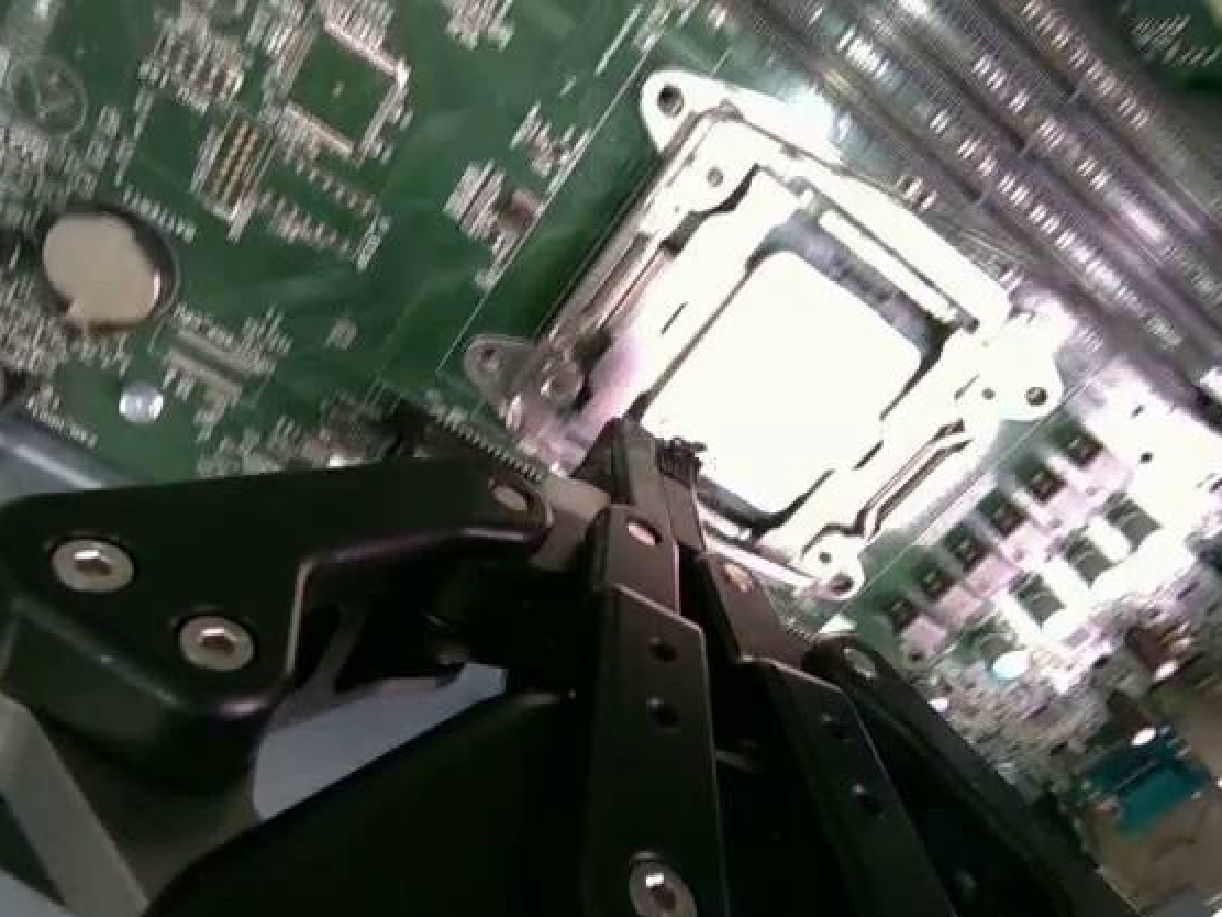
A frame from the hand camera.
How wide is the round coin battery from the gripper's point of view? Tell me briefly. Something like 0.021 m.
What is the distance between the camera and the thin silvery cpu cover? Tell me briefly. I'd say 0.156 m.
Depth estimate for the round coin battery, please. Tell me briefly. Roughly 0.151 m from the viewpoint.
